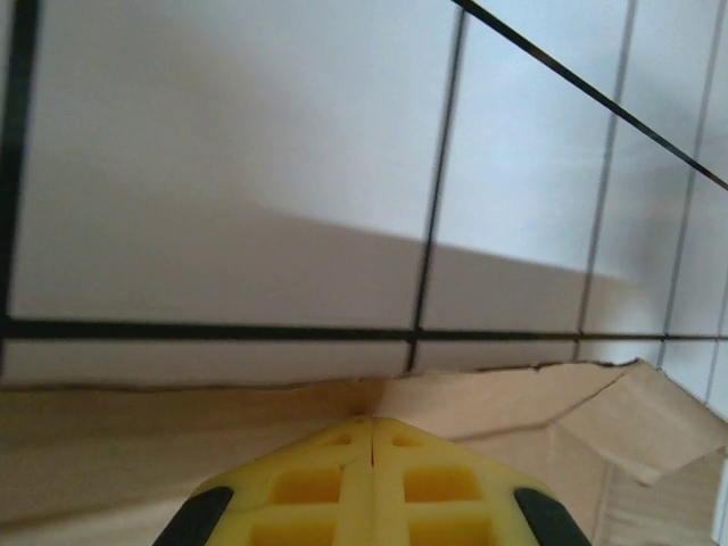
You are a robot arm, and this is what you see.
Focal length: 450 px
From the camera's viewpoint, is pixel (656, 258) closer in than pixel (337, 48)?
no
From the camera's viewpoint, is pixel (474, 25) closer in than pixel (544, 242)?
yes
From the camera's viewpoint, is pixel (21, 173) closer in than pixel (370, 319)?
yes
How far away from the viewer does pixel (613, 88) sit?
about 0.189 meters
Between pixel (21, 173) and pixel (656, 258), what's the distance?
about 0.269 meters
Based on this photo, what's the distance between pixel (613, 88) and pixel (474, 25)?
about 0.090 meters
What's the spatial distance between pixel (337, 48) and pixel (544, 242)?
about 0.107 meters
